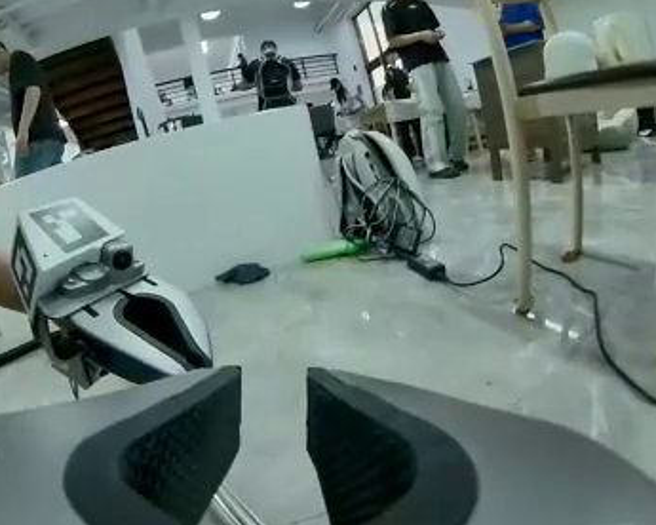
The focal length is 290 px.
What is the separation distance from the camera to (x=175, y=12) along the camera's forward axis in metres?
2.39

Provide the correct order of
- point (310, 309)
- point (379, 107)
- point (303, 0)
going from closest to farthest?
point (310, 309) < point (379, 107) < point (303, 0)

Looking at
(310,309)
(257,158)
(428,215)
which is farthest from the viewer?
(428,215)

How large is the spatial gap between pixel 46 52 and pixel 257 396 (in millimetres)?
4446

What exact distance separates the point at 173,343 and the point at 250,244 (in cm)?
83.7

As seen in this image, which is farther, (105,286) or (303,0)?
(303,0)

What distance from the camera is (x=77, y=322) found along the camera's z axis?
15.5 centimetres

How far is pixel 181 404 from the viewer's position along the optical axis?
0.08 m

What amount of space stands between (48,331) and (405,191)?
101.6cm

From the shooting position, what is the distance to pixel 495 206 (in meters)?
1.26

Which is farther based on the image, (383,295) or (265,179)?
(265,179)

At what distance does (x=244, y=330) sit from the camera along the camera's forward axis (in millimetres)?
693

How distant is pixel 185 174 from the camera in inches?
33.32

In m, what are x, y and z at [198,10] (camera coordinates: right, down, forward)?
(-1.486, -3.139, 2.508)

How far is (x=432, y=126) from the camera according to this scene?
2205mm

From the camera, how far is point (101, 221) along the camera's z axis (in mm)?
208

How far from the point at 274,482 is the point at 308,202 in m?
0.92

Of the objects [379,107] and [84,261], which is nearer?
[84,261]

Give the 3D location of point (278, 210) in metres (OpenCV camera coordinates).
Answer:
(-0.180, -0.192, 1.035)

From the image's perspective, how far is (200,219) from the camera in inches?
35.86

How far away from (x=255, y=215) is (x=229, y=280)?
25.3 centimetres

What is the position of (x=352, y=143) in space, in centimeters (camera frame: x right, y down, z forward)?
(9.9, -42.4, 98.9)

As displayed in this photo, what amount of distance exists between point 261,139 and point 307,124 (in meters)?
0.19
